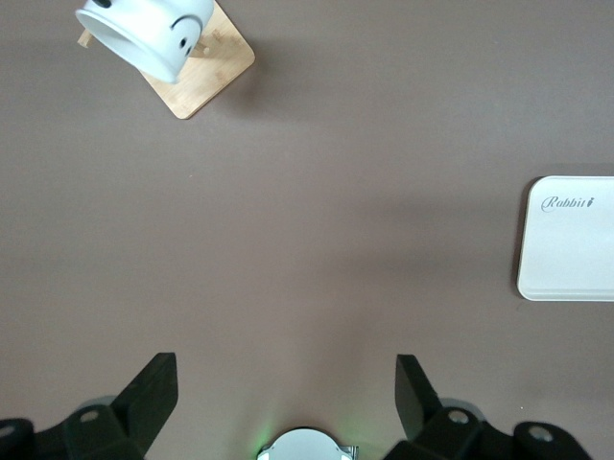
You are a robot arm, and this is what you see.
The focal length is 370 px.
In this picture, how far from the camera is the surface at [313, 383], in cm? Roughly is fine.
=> Roughly 71 cm.
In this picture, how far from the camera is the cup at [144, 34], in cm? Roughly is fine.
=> Roughly 31 cm.
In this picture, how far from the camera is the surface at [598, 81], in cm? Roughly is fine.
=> Roughly 59 cm.
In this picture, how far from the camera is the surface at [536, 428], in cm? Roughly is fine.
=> Roughly 10 cm.
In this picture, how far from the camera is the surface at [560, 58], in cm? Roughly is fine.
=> Roughly 59 cm.
